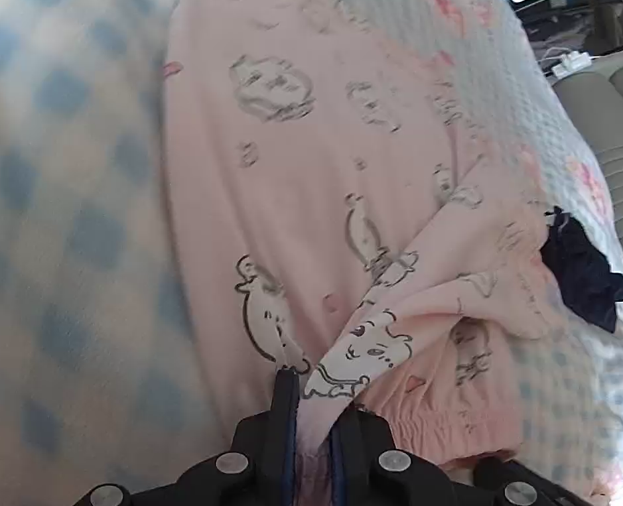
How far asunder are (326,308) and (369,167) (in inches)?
3.36

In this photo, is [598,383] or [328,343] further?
[598,383]

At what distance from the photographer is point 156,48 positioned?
0.137 metres

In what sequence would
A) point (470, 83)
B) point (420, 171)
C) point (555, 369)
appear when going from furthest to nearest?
point (470, 83), point (555, 369), point (420, 171)

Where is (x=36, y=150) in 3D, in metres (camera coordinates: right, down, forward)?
(-0.075, -0.029, 0.091)

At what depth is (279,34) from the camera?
0.694 feet

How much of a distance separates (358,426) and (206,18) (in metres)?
0.183

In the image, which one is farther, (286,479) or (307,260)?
(307,260)

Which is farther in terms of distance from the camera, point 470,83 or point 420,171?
point 470,83

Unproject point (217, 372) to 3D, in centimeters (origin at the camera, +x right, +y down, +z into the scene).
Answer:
(-2.8, 3.5, 11.4)

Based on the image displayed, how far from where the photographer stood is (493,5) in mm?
942

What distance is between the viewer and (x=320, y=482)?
0.317ft

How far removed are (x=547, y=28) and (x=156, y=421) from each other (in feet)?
8.251

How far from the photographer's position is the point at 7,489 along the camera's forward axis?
0.064 meters

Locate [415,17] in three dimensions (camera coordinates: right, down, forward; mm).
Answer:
(152, -347, 516)

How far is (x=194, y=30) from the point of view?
0.157m

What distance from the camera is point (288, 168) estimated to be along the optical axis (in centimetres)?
16.4

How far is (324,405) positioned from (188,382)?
0.039m

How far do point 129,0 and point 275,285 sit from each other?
13.5cm

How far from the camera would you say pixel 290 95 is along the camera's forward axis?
0.185m

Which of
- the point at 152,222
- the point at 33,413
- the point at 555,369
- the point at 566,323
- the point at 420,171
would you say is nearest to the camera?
the point at 33,413

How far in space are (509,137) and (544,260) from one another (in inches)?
10.78

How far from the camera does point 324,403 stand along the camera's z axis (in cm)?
11.1
